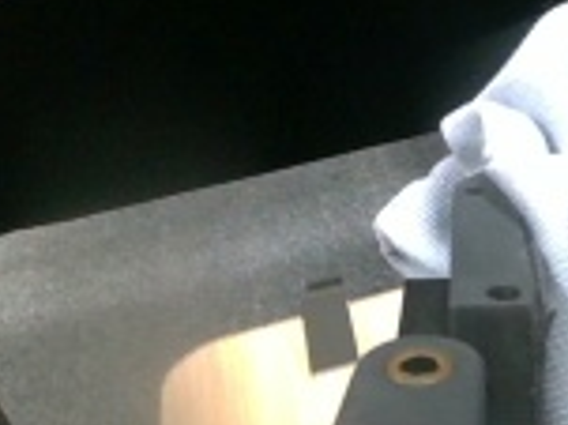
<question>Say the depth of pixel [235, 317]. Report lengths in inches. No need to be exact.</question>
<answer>58 in</answer>
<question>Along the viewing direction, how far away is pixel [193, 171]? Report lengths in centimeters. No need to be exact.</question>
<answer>145 cm</answer>
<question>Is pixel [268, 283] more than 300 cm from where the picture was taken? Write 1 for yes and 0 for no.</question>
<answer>0</answer>
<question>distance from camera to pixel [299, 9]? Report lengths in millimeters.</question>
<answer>1282 mm</answer>
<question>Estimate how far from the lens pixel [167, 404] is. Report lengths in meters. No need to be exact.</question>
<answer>0.36 m</answer>
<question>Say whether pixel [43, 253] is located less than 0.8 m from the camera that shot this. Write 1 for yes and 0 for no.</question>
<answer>0</answer>
